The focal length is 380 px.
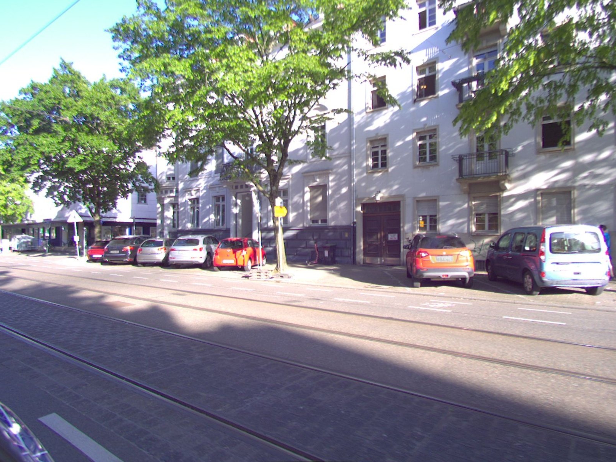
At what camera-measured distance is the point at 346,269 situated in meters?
18.7

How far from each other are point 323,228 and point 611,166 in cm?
1272

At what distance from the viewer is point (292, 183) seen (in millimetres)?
22417

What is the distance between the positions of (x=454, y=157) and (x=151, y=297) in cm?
1321

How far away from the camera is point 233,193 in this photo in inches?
982

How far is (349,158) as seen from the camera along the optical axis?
65.7 feet

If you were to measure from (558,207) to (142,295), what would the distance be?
14.8 meters

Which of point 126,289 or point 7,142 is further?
point 7,142

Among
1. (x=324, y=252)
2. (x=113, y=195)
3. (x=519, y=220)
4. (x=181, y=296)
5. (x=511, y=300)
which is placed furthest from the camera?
(x=113, y=195)

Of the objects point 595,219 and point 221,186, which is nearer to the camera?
point 595,219

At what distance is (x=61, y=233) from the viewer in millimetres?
42803

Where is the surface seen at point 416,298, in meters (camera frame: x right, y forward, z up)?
(2.92, 10.32, -1.78)

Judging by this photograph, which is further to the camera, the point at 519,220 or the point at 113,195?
the point at 113,195

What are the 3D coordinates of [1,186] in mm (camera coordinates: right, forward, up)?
(-32475, 41145, 4583)

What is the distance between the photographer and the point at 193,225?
29.1 meters

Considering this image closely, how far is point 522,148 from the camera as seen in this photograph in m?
15.1

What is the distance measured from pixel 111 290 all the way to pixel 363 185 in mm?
12473

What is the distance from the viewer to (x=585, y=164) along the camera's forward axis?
13.8 metres

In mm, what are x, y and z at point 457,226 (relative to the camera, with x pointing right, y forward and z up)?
(6504, 16592, 176)

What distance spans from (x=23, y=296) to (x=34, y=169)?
13.8m

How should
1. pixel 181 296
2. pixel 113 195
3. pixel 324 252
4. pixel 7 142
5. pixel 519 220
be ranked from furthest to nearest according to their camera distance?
pixel 113 195
pixel 7 142
pixel 324 252
pixel 519 220
pixel 181 296

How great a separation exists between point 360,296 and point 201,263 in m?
10.3

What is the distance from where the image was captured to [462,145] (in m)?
16.5
